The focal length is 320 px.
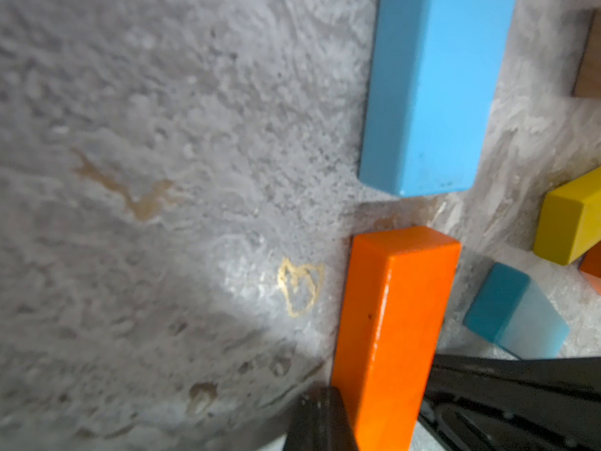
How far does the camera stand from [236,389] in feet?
0.260

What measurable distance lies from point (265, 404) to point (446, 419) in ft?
0.210

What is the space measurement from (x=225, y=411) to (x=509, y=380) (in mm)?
87

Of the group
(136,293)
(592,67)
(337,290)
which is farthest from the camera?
(592,67)

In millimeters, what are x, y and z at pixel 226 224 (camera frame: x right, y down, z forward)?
(-15, 0, 65)

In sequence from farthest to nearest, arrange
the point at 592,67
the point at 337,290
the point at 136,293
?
the point at 592,67 > the point at 337,290 > the point at 136,293

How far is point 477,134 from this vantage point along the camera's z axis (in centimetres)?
7.3

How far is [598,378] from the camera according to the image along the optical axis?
91 millimetres

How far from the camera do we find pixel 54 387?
59 mm

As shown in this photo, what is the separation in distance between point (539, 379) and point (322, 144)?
96mm

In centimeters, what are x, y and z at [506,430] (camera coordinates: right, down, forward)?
(6.7, 6.2, 10.0)

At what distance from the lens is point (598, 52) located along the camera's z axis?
0.361 feet

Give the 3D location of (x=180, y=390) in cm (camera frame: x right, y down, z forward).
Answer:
(-2.6, 3.4, 7.2)

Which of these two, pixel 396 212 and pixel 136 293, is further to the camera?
pixel 396 212

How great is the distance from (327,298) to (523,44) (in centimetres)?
9.5

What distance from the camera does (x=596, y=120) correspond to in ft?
0.458

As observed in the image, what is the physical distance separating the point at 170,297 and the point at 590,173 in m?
0.191

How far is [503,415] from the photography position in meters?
0.097

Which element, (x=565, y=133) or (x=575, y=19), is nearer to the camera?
(x=575, y=19)

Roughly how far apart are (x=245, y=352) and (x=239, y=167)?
0.135ft

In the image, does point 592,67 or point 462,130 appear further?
point 592,67

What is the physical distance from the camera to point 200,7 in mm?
51

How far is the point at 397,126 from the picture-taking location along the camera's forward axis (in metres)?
0.064
